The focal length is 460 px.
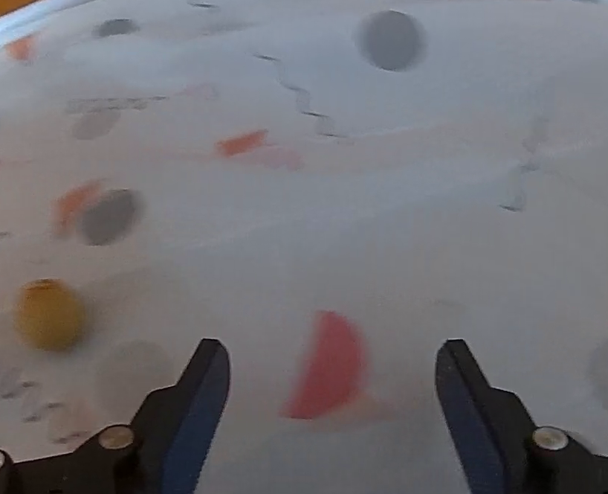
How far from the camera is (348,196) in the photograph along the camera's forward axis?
0.600 ft

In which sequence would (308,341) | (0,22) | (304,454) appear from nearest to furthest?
(304,454) → (308,341) → (0,22)

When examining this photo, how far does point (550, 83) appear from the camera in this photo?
190 mm

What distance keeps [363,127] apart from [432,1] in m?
0.075

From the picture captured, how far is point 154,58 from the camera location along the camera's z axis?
25.7 centimetres

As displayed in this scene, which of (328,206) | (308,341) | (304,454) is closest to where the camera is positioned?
(304,454)

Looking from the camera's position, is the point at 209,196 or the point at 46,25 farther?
the point at 46,25

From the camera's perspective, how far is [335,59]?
21.7 centimetres

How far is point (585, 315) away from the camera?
139 millimetres

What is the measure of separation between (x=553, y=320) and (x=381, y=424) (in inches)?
2.74

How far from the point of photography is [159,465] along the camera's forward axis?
73mm

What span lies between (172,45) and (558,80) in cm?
22.1

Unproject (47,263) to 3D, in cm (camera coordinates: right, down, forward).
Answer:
(-11.4, 0.8, 18.1)

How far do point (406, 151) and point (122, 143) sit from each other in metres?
0.146

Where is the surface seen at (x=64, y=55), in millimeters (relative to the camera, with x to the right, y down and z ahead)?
(-170, -131, 267)

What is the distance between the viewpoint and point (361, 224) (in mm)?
174

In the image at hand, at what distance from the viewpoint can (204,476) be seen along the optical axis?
0.123 meters

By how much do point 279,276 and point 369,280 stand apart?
0.032m

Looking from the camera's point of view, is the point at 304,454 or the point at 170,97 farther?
the point at 170,97

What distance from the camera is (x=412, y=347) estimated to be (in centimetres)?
14.2

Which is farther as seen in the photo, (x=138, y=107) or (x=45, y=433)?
(x=138, y=107)

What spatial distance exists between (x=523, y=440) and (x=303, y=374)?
0.259 feet

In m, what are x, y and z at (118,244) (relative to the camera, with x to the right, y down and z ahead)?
(-0.078, -0.001, 0.182)
